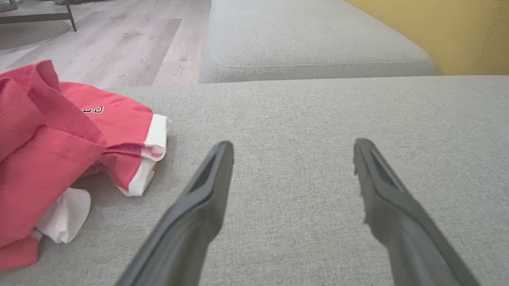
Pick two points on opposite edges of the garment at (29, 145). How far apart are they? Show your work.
True size ≈ 13.8 cm
Endpoints: (29, 66), (29, 263)
Size in the image = 263 - 66 = 197 px
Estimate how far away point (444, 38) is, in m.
0.766
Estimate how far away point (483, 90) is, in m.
0.460
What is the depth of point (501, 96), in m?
0.443
